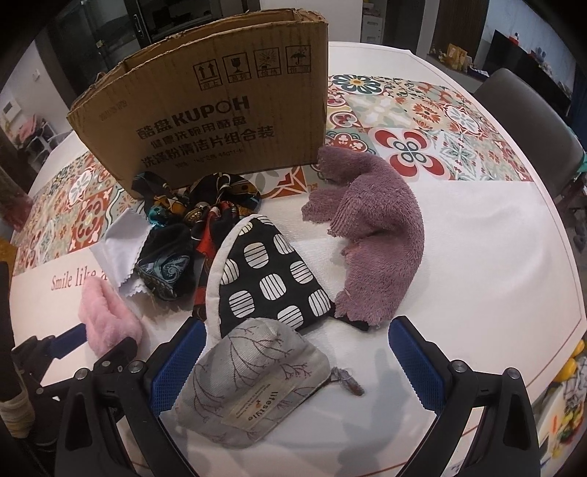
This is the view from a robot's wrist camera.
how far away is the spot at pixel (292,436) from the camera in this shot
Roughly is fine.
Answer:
0.13 metres
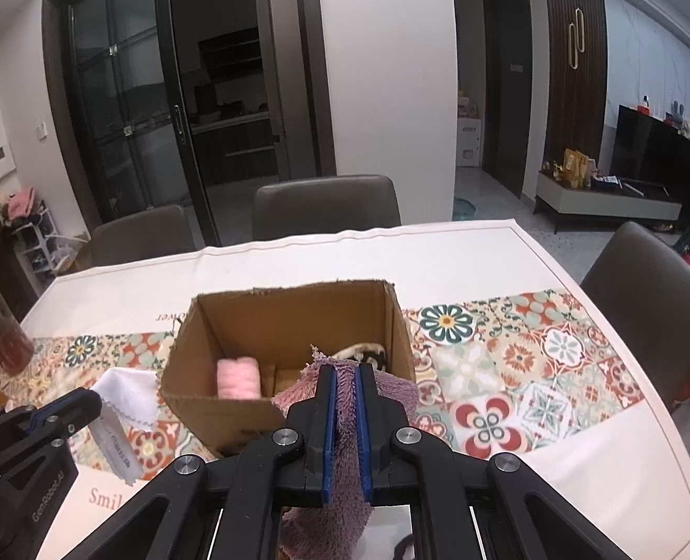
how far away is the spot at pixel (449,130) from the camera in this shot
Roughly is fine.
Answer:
1.39 metres
